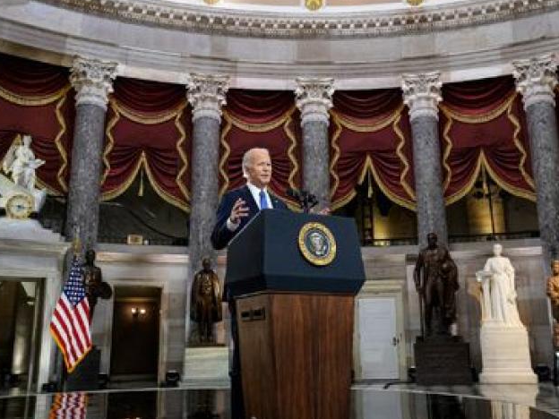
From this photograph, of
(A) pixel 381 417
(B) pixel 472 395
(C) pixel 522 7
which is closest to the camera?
(A) pixel 381 417

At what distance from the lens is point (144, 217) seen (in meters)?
18.3

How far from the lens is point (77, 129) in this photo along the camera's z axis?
1395 cm

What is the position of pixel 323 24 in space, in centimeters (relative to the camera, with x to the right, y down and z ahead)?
(118, -493, 1568)

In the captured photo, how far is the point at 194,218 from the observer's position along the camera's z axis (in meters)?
14.1

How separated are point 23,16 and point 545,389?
1362 cm

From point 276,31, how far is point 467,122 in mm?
5533

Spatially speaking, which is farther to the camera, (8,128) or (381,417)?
(8,128)

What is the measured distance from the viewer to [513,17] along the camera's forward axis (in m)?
14.8

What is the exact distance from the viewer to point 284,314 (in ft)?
11.3

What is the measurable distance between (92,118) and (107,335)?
5095 millimetres

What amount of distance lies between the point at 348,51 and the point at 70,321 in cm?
1015

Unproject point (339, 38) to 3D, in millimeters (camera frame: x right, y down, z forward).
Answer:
(1617, -4590, 15760)

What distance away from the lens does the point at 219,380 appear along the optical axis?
12542 mm

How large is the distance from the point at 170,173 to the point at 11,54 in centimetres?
461

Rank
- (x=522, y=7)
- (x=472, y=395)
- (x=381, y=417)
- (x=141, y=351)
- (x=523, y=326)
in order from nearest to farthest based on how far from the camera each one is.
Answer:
1. (x=381, y=417)
2. (x=472, y=395)
3. (x=523, y=326)
4. (x=522, y=7)
5. (x=141, y=351)

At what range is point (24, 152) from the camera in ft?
43.0

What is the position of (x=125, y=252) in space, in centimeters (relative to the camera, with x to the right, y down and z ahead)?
(-371, 105, 1421)

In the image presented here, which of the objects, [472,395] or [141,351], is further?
[141,351]

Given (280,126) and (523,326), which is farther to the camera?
(280,126)

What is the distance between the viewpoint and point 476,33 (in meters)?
15.1

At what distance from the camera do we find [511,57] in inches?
579

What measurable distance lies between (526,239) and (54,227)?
11926 millimetres
